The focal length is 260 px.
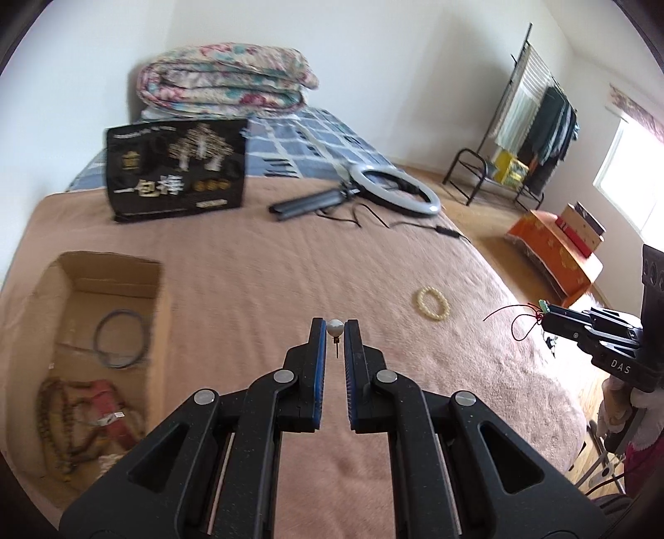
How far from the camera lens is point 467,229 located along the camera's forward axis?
1416mm

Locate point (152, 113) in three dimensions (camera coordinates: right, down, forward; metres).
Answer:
(-0.706, -0.581, 0.689)

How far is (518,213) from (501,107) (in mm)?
1324

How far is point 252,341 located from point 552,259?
5.780ft

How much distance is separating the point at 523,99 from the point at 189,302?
2291mm

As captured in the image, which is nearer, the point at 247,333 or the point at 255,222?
the point at 247,333

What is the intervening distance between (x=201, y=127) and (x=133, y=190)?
0.457ft

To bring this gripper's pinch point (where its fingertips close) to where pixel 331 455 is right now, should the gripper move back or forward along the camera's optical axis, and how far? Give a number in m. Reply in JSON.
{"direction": "forward", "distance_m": 0.055}

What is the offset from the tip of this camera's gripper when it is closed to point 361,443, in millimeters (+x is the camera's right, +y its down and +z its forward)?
(28, 140, 70)

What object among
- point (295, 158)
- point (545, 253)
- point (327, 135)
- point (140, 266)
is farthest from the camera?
point (545, 253)

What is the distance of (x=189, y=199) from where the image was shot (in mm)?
347

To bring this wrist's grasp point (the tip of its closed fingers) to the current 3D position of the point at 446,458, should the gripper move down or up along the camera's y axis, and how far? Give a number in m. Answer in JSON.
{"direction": "down", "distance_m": 0.026}

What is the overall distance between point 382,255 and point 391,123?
5.268 feet

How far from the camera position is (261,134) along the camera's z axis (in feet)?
2.502

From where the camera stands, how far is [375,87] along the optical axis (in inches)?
54.82

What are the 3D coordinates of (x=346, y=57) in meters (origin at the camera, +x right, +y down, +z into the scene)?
(0.083, -1.238, 1.187)

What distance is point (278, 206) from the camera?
1.373 ft

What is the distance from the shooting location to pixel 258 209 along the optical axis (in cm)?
42.5

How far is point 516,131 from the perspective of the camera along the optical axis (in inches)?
57.58

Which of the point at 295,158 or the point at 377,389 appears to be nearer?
the point at 377,389

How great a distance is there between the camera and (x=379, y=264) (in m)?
0.405

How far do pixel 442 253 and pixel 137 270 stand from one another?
19.94 inches

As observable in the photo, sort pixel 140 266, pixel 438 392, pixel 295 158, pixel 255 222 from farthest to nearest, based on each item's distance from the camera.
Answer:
pixel 295 158
pixel 255 222
pixel 438 392
pixel 140 266

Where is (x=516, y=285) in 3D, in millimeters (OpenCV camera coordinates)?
(1009, 129, 1135)

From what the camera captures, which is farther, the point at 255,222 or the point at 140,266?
the point at 255,222

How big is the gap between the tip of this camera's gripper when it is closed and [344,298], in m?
0.203

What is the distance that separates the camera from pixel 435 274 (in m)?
0.427
